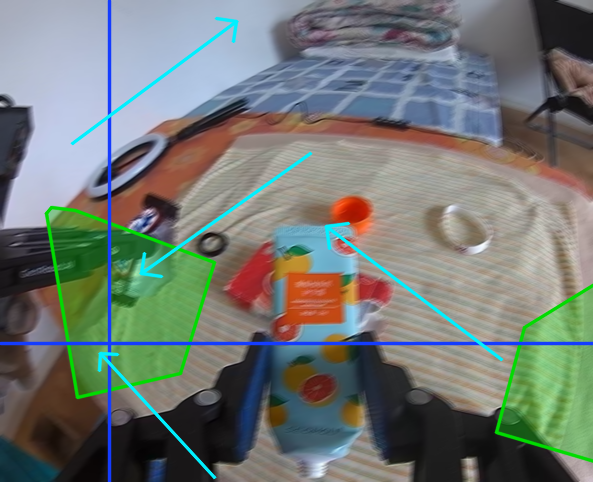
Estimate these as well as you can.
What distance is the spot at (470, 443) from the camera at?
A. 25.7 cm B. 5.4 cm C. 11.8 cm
B
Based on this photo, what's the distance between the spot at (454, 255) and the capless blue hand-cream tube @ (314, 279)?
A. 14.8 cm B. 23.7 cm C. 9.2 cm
B
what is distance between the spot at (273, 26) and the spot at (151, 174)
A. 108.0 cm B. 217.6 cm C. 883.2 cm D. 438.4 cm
A
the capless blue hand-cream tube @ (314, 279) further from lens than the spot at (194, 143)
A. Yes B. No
B
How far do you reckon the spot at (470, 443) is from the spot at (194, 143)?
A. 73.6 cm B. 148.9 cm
A
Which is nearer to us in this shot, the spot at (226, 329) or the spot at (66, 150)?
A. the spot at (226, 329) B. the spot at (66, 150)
A
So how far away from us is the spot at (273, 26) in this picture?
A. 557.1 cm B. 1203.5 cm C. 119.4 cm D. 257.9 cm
C
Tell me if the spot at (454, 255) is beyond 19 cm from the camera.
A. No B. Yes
B
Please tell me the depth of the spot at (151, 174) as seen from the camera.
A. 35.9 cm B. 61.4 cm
B
